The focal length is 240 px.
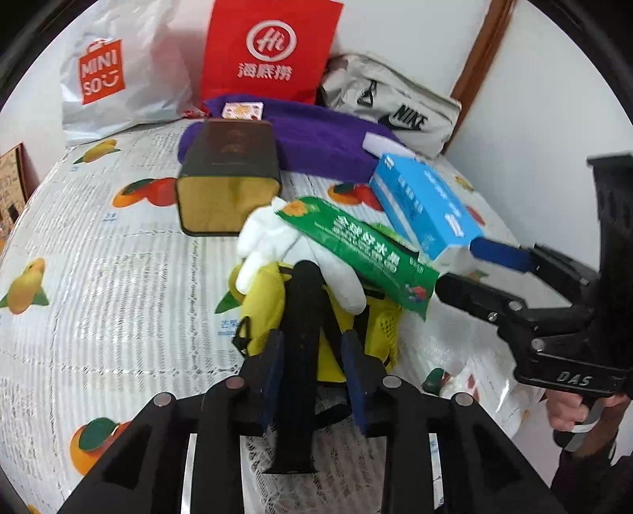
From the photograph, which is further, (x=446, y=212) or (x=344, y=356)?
(x=446, y=212)

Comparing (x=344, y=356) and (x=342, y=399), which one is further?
(x=342, y=399)

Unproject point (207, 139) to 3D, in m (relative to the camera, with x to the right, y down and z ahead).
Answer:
(-0.091, -0.117, 0.173)

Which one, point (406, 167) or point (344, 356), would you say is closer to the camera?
point (344, 356)

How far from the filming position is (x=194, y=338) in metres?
0.140

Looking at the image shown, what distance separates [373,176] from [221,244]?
0.213m

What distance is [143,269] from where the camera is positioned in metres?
0.157

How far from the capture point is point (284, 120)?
0.373m

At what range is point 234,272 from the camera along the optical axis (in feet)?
0.587

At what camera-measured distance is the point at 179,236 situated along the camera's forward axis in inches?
7.23

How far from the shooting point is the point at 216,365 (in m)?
0.135

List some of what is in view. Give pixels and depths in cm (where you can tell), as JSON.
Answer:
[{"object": "green snack packet", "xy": [356, 253], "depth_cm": 15.4}, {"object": "yellow mesh bag", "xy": [265, 305]}, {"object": "red paper bag", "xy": [269, 48]}, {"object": "white glove", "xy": [269, 237], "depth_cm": 16.7}, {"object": "purple towel", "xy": [317, 142]}, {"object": "white Miniso bag", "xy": [115, 75]}]

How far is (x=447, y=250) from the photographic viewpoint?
192 mm

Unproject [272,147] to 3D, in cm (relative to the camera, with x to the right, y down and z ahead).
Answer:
(-3.4, -11.0, 18.8)

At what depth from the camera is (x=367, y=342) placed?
0.147 meters

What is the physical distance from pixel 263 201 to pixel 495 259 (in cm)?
18.9

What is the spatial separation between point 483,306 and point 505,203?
675mm

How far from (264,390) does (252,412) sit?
0.033 ft
